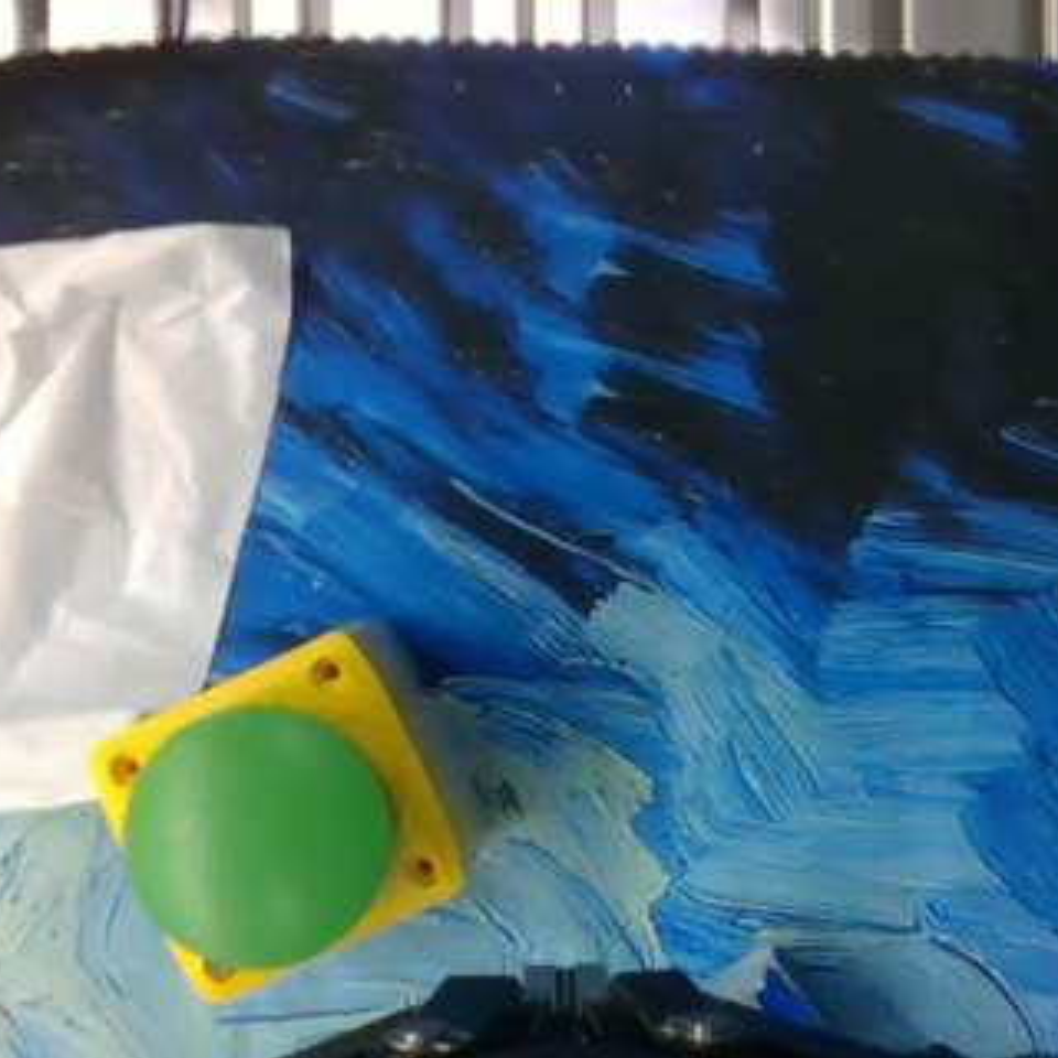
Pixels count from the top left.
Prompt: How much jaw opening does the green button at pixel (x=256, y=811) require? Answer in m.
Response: roughly 0.058 meters

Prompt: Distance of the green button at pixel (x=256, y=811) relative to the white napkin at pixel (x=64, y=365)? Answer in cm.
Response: roughly 15.6 centimeters

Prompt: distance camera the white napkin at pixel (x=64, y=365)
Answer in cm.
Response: roughly 41.2 centimeters

